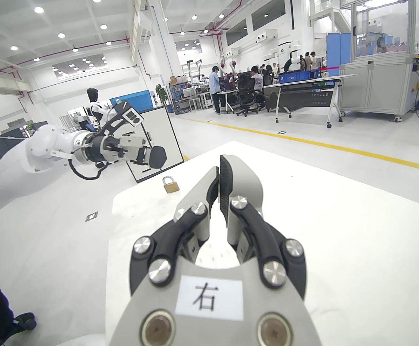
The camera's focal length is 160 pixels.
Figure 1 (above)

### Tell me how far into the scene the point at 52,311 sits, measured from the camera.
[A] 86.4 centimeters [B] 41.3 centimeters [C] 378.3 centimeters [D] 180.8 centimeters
A

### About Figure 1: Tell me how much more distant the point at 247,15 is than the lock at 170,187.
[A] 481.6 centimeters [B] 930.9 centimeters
A

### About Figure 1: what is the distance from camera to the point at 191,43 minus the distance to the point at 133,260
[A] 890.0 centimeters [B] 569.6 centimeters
B

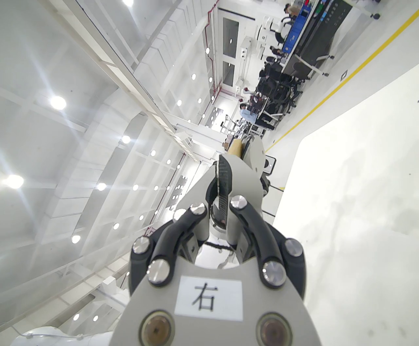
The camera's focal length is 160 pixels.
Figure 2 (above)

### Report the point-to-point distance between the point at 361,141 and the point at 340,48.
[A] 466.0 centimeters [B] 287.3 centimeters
B

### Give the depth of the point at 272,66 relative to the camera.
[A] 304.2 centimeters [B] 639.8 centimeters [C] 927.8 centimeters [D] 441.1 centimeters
A

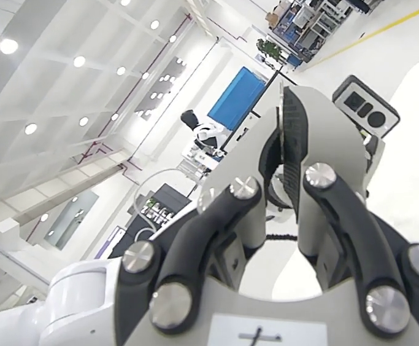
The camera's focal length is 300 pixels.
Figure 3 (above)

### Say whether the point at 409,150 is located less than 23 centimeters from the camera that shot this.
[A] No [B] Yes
A

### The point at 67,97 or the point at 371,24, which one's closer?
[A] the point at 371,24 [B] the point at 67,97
A

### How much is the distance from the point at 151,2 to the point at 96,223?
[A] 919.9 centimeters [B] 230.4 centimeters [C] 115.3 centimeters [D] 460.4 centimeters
D

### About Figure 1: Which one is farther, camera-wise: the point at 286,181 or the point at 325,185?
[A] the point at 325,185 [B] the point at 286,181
B

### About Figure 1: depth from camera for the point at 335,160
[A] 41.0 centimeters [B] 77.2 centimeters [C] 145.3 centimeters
C

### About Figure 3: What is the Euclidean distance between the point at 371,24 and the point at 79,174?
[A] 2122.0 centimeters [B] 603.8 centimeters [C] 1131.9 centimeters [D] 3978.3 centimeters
B

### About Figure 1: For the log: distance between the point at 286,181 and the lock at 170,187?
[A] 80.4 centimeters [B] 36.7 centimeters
B

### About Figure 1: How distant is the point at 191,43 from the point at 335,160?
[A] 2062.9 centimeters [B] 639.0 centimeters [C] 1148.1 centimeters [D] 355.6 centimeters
B

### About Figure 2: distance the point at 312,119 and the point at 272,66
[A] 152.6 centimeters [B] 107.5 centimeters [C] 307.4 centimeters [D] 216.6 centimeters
A

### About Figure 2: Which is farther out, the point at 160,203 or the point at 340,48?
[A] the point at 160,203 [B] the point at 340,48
A

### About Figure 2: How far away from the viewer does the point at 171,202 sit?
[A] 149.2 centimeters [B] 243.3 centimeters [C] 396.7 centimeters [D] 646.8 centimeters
D

